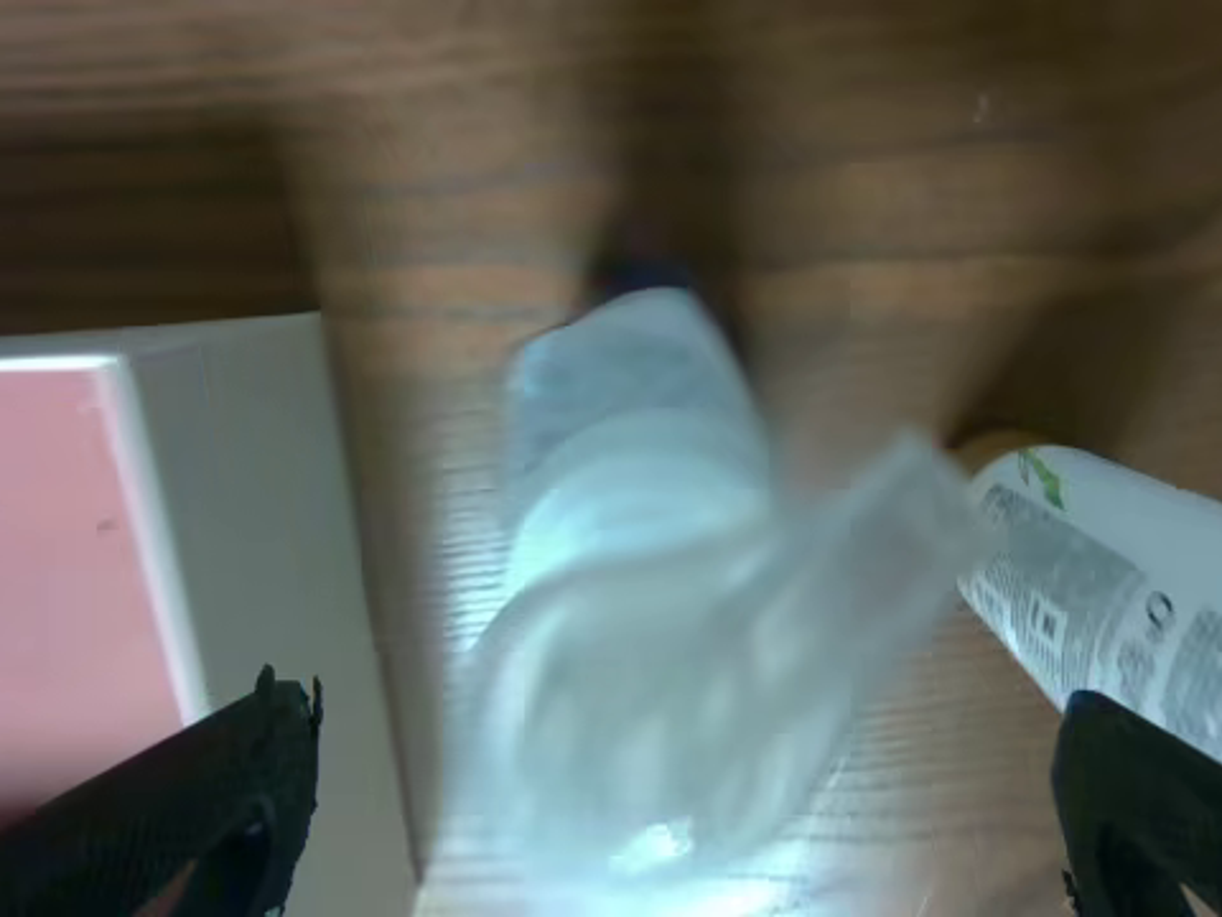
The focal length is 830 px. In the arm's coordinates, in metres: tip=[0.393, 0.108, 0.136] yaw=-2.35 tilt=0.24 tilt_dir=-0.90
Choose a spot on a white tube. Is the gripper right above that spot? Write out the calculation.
White tube: pixel (1207, 612)
Going straight down, the gripper lands at: (668, 481)
Error right in the image ≈ 0.087 m
Error up in the image ≈ 0.002 m
Image right, in the arm's axes = (cos(yaw), sin(yaw)) = (cos(-2.35), sin(-2.35)) = (-0.703, -0.711)
Image up, in the arm's axes = (-sin(yaw), cos(yaw)) = (0.711, -0.703)
Move = error right × image right + error up × image up = 0.087 × (-0.703, -0.711) + 0.002 × (0.711, -0.703) = (-0.060, -0.063) m
New position = tip + move = (0.393, 0.108) + (-0.060, -0.063) = (0.333, 0.045) m
Distance to move = √((-0.060)² + (-0.063)²) = 0.087 m
Lined up (within 0.02 m)? 0.087 ≥ 0.02, so no
